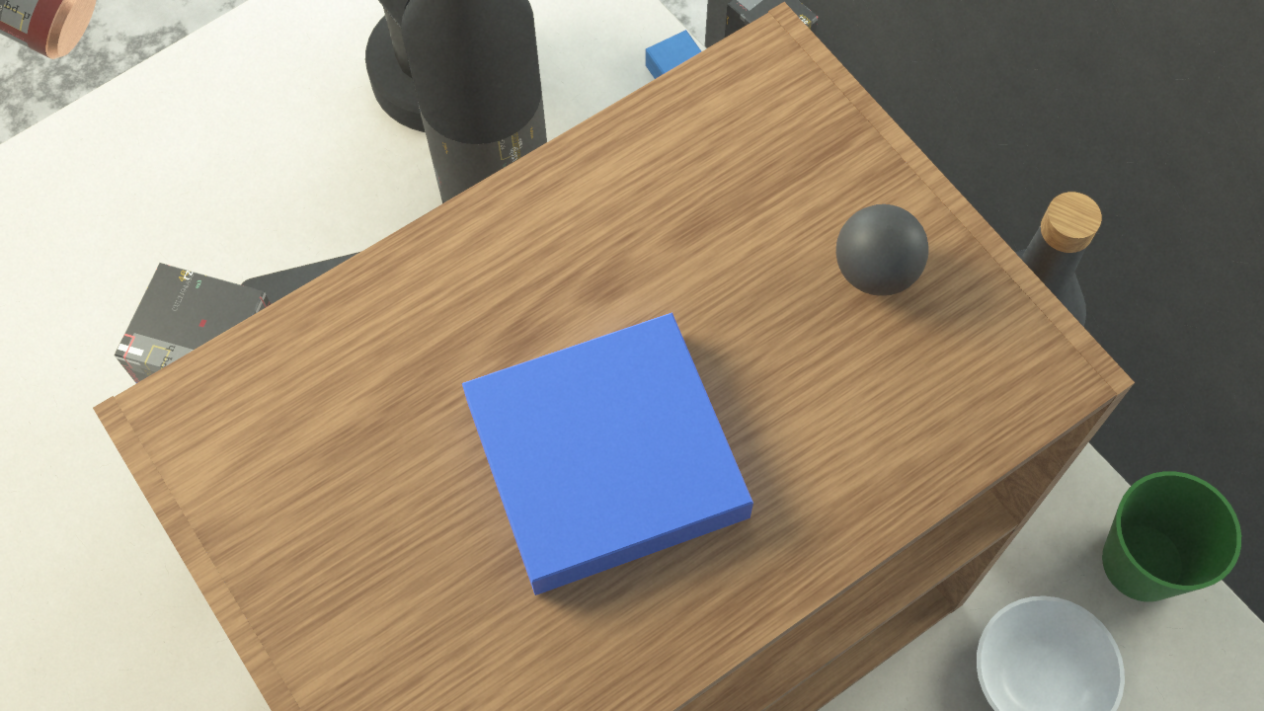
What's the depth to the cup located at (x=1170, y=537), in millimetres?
about 1053 mm
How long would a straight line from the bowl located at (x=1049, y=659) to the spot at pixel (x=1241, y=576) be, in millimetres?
about 639 mm
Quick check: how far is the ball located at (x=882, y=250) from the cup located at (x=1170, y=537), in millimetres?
about 510 mm
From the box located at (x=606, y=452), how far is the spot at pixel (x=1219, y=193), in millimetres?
about 785 mm
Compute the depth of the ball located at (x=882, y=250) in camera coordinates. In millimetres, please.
about 663 mm
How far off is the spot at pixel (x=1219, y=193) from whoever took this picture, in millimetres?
about 1220 mm
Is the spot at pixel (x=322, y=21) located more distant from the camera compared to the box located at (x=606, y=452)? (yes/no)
yes
